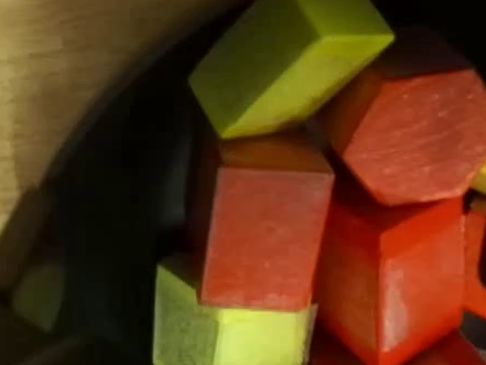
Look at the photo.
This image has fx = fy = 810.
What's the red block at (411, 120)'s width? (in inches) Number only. 1.4
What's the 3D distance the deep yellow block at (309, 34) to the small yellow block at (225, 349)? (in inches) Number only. 3.3
